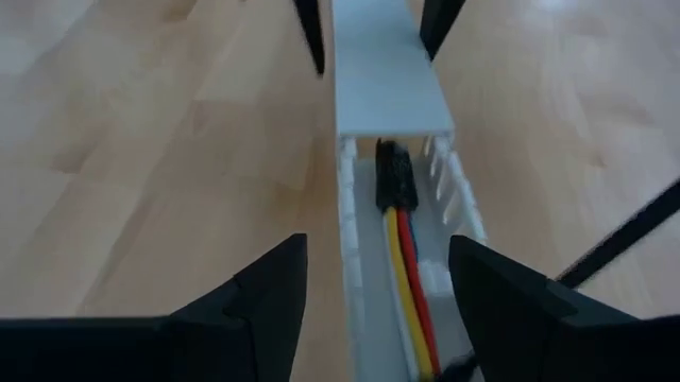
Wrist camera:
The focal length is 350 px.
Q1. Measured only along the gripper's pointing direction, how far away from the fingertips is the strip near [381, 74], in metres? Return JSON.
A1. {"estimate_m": 0.085}

